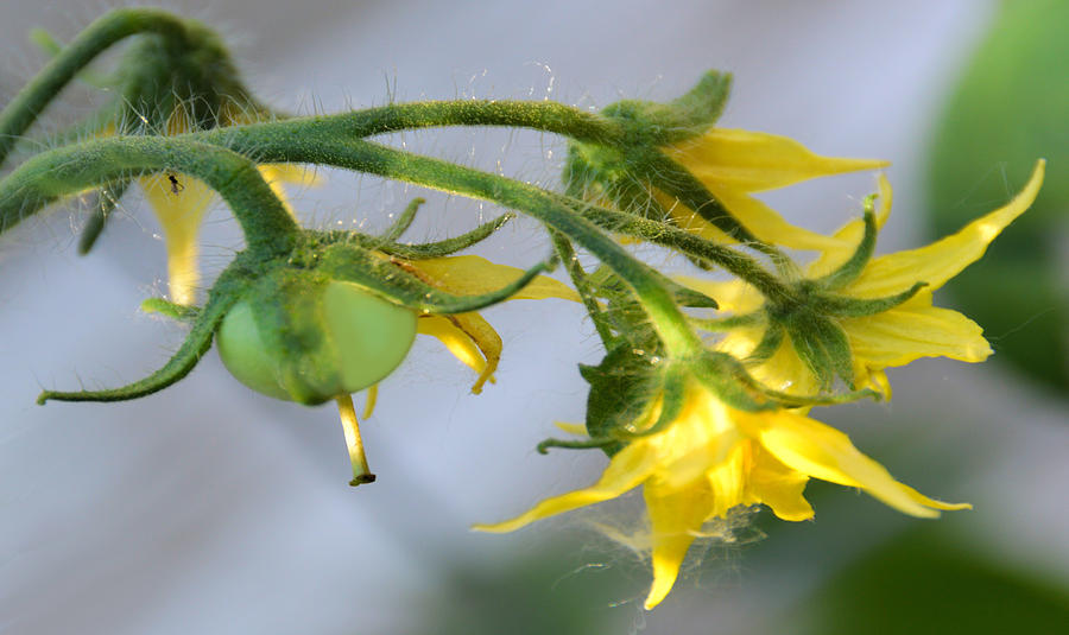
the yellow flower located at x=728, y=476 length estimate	0.022 m
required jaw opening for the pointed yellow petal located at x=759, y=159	0.003 m
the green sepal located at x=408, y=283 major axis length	0.010 m
